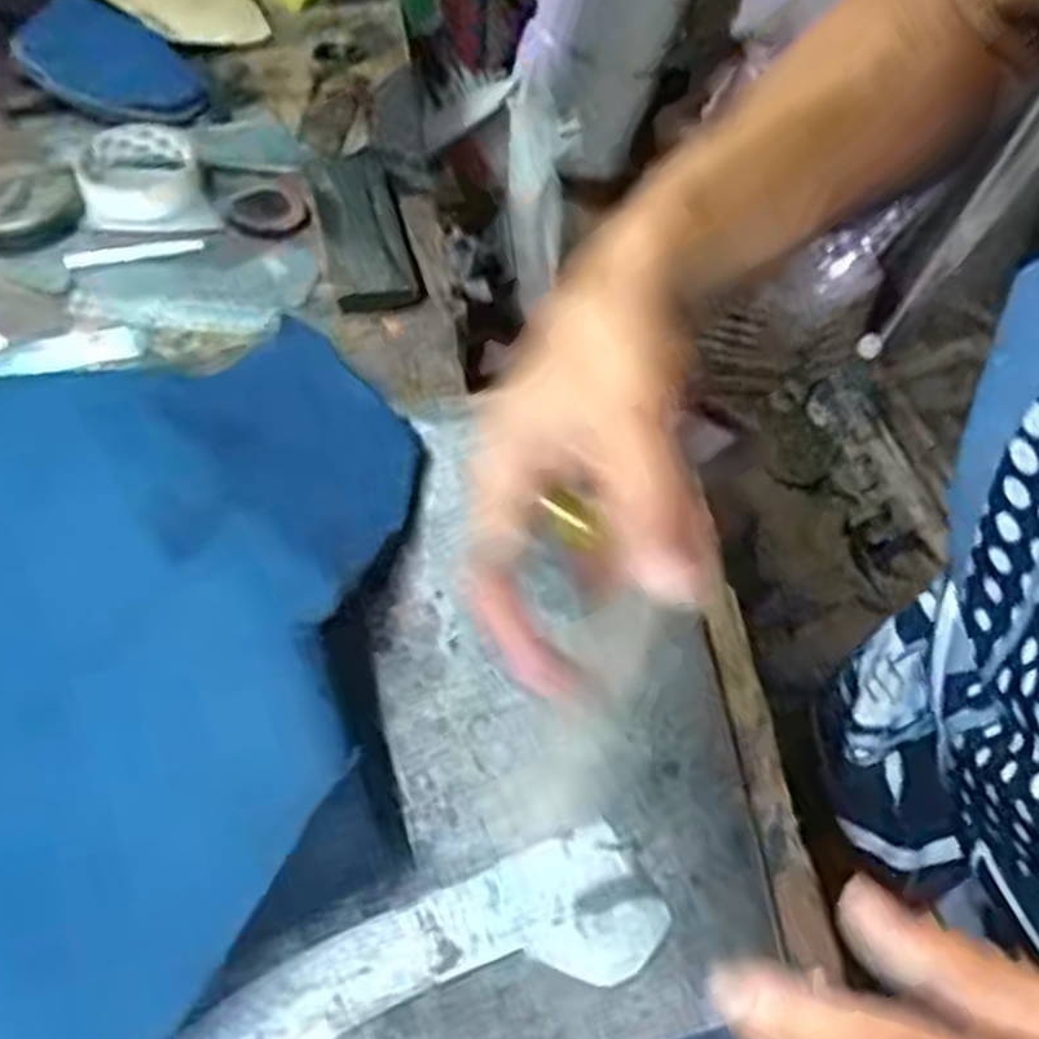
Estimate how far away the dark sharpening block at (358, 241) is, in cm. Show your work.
Edges: (338, 156), (385, 313)
True size ~ 11.1 cm
Size in the image = sqrt((385 - 338)**2 + (313 - 156)**2) = 164 px
Focal length ~ 1030 px
Distance = focal length * true size / size in the image = 1030 * 11.1 / 164 = 69.7 cm
